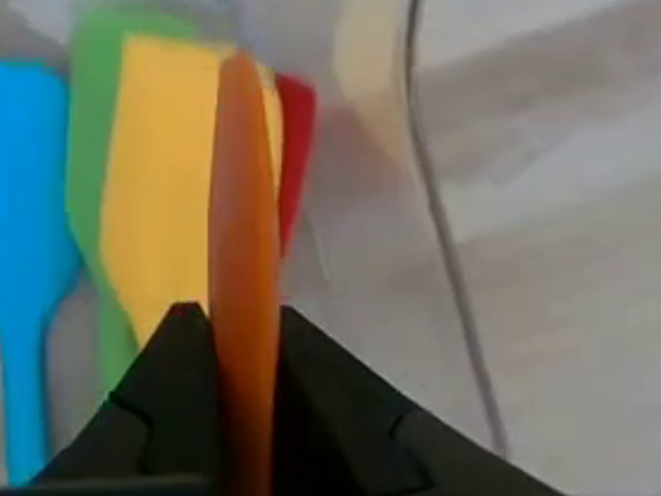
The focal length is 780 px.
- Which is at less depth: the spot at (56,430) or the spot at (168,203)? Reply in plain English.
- The spot at (168,203) is closest.
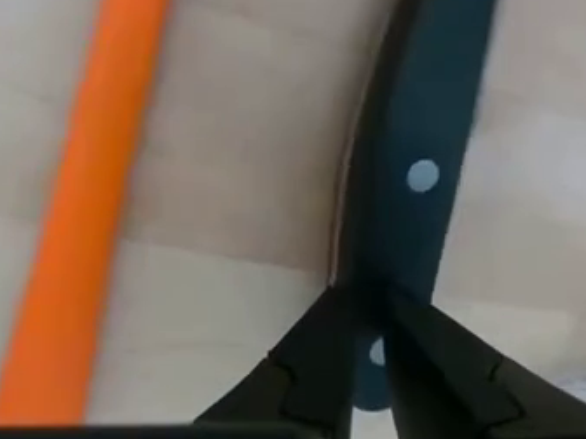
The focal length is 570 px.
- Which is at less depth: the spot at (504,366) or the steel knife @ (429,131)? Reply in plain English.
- The spot at (504,366) is closest.
